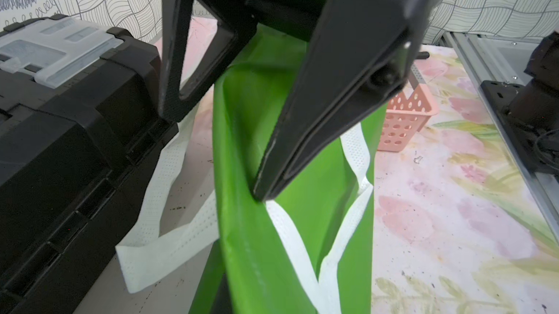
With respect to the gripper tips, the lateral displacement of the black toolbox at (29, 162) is six inches left.
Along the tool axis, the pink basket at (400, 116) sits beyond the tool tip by nine inches.
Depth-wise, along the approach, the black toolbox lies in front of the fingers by three inches.
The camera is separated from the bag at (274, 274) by three inches.
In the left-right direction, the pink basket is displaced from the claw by eight inches right.
